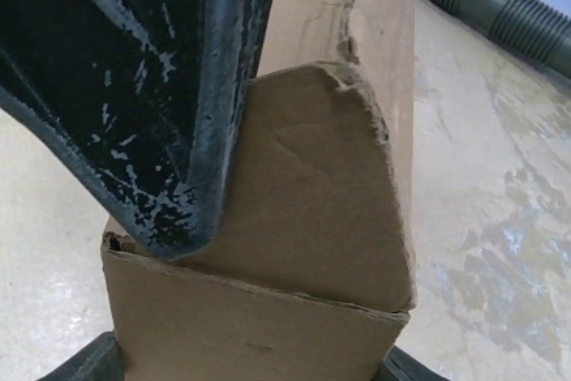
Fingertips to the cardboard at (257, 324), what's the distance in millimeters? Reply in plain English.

That's about 34 mm.

